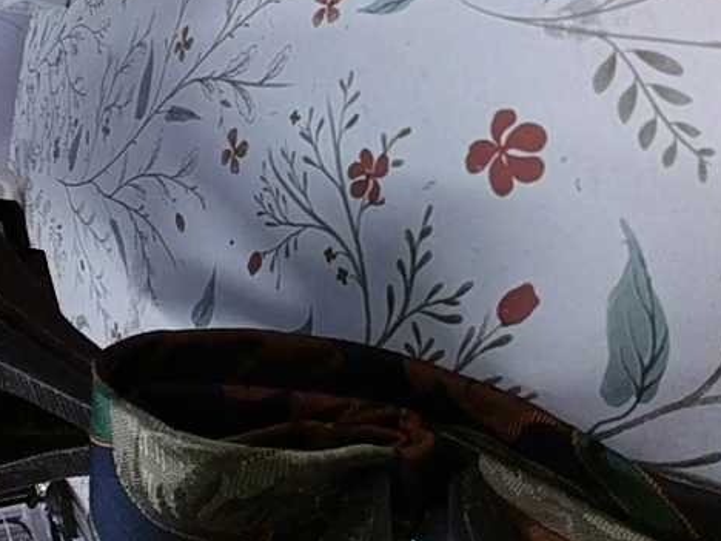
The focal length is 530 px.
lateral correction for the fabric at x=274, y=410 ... left
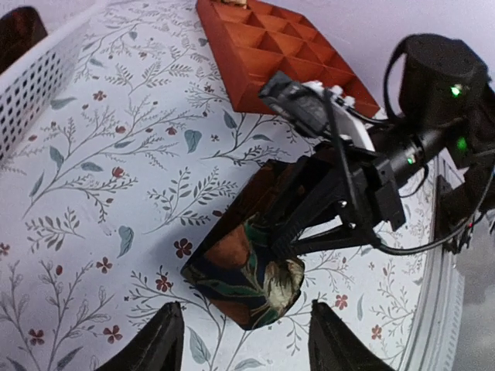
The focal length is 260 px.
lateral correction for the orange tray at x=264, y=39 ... right
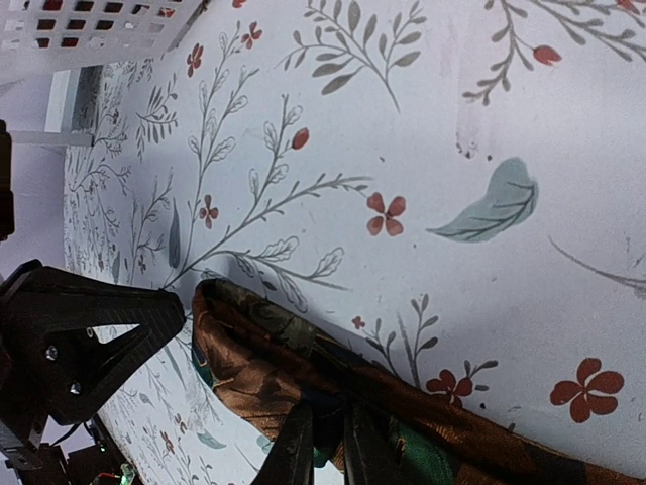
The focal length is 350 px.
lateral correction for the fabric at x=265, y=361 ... left
